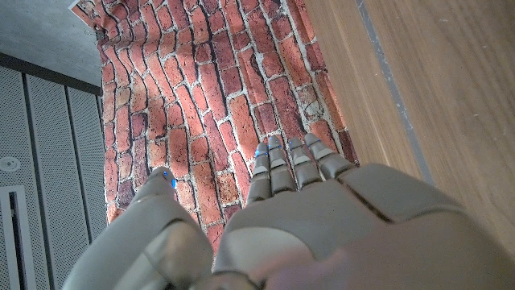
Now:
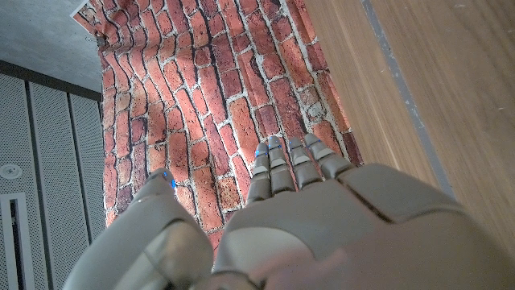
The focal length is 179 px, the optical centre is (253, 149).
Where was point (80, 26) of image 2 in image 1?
[78, 19]
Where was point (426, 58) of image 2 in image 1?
[415, 65]
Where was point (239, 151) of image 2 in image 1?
[238, 148]
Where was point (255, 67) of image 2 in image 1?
[255, 65]
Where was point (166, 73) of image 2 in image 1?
[167, 69]
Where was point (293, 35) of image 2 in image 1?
[292, 34]
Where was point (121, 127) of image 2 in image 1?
[122, 122]
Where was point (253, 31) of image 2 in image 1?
[254, 28]
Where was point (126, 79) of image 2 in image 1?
[126, 74]
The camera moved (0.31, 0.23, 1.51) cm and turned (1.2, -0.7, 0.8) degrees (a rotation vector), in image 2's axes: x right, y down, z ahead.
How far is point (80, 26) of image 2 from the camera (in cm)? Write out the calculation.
Same point in image 1: (78, 19)
Lens distortion: small, but non-square pixels can throw off triangulation
Depth by eye: about 96.9 cm
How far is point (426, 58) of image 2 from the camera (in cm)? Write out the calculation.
Same point in image 1: (415, 65)
Lens distortion: small, but non-square pixels can throw off triangulation
Depth by eye: about 19.4 cm
